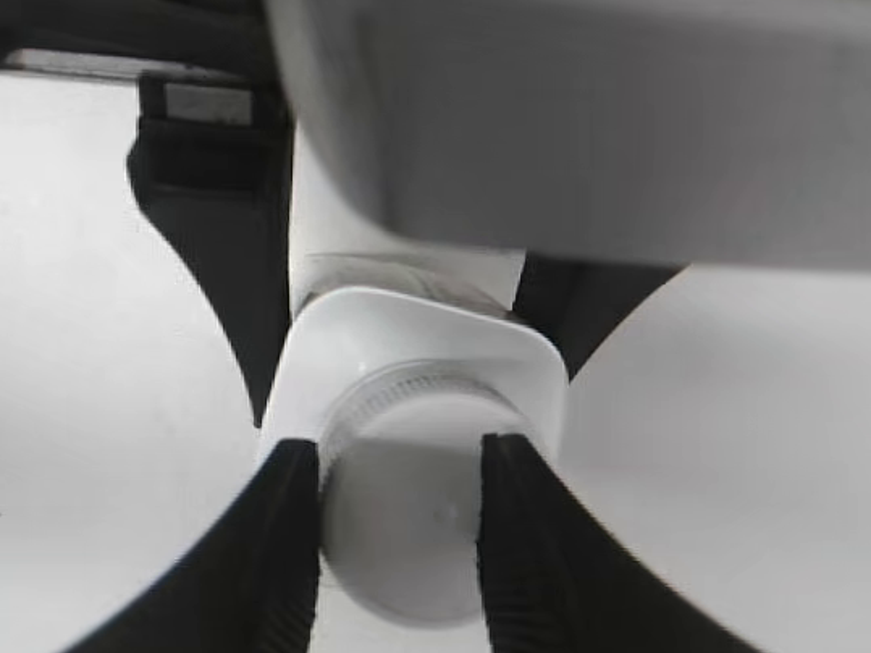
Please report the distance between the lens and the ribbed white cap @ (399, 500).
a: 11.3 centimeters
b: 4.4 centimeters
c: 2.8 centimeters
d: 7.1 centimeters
a: 11.3 centimeters
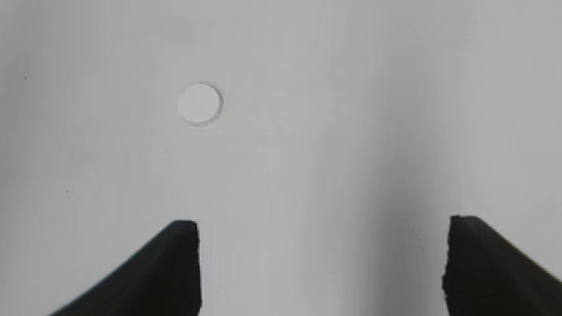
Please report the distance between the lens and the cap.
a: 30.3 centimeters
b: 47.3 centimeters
b: 47.3 centimeters
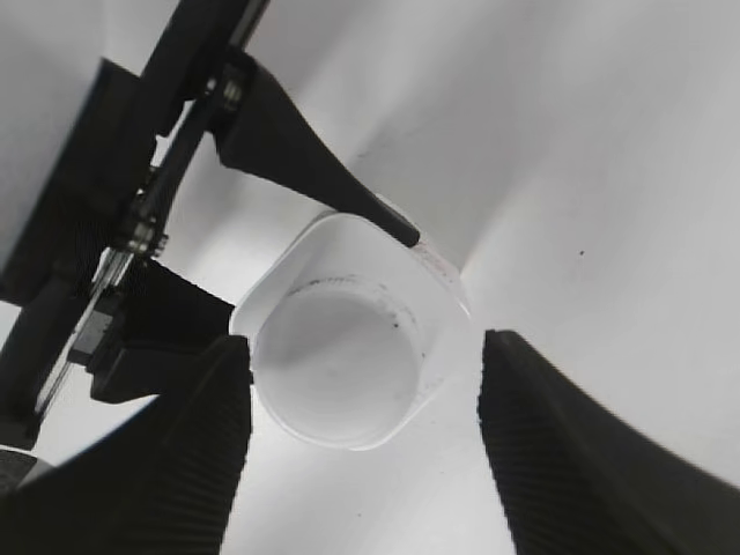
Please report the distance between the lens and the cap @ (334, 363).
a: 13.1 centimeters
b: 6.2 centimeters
a: 13.1 centimeters
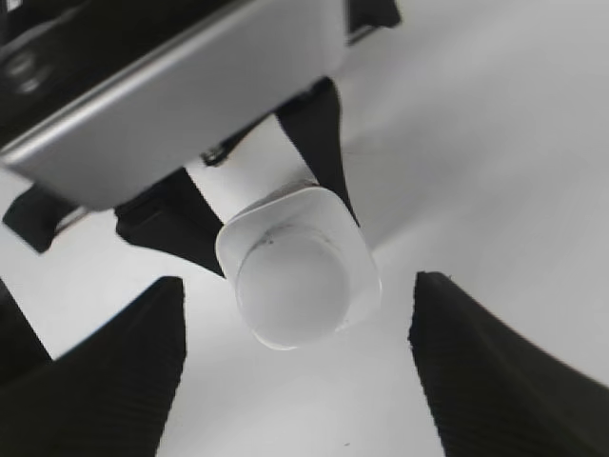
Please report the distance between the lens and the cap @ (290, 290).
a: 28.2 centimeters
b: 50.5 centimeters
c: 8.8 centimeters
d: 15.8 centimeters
d: 15.8 centimeters
